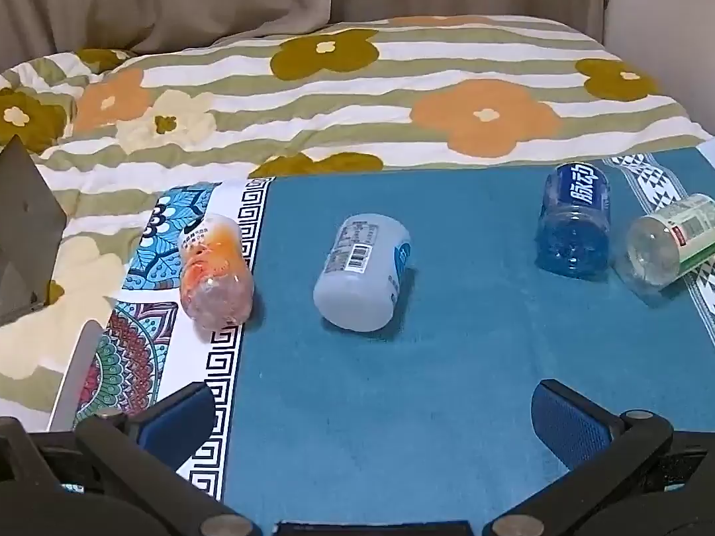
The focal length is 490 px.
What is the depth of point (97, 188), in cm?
87.5
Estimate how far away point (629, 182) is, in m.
0.490
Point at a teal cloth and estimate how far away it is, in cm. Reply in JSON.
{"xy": [416, 377], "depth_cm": 35.3}
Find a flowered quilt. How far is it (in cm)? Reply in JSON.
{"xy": [383, 92], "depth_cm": 100.0}
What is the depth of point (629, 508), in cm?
6.0
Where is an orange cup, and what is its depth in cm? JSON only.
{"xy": [216, 278], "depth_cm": 35.7}
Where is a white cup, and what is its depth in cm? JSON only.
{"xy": [363, 272], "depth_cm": 34.6}
